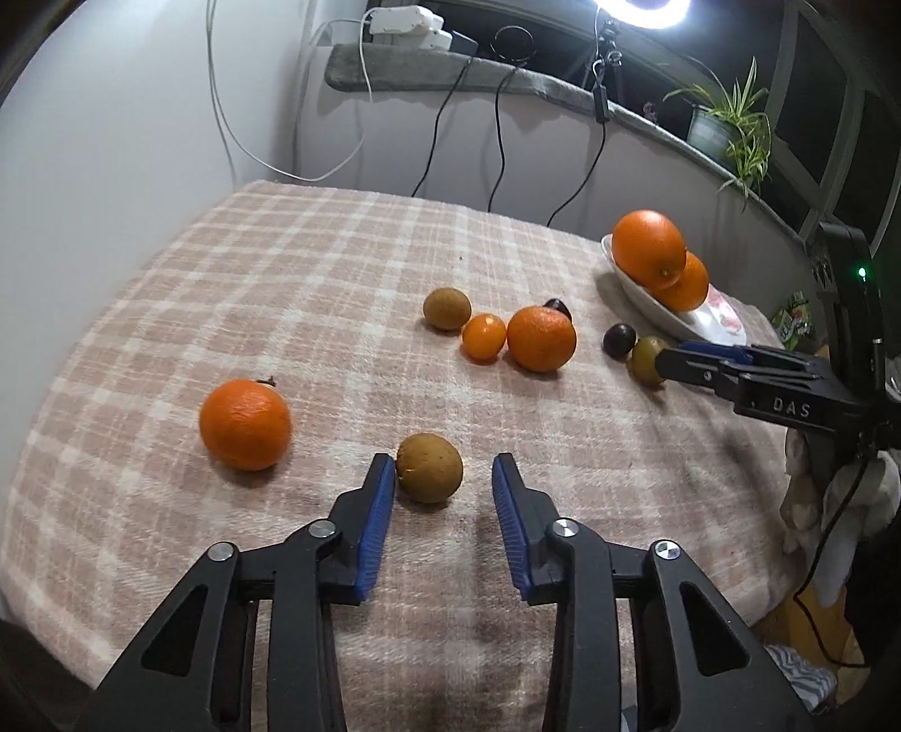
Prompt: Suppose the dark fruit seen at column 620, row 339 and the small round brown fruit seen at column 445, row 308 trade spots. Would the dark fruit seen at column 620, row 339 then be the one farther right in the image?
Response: no

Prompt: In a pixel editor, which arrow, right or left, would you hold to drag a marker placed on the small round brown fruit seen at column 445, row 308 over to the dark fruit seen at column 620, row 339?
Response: right

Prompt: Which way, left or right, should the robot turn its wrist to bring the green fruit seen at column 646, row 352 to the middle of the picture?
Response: right

